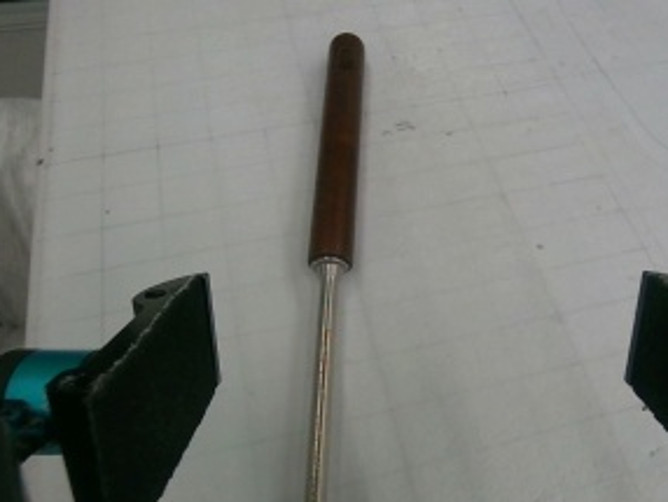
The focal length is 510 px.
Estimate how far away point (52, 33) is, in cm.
26.0
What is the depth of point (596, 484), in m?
0.16
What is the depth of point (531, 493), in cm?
16.2
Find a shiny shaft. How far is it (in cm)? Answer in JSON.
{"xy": [330, 267], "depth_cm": 19.1}
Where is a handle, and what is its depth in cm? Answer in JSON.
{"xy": [332, 220], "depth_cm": 19.3}
